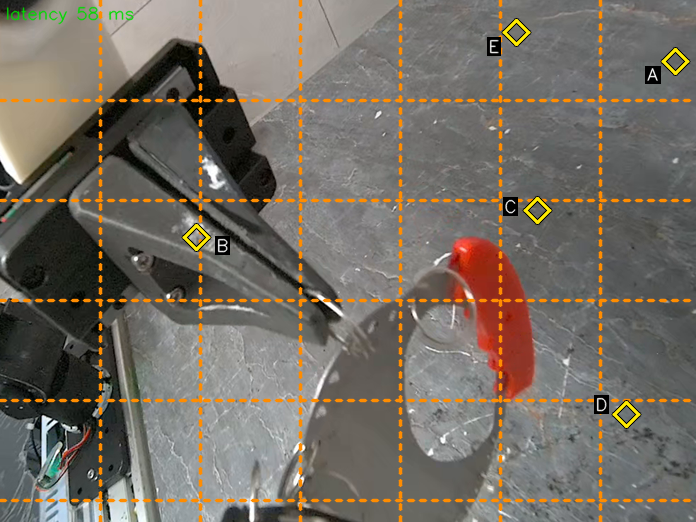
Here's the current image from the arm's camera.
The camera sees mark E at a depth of 537 millimeters.
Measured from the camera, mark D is 326 millimeters away.
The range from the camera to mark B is 126 millimeters.
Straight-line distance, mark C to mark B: 349 millimeters.
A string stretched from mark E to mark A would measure 146 millimeters.
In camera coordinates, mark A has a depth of 446 millimeters.
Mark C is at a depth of 419 millimeters.
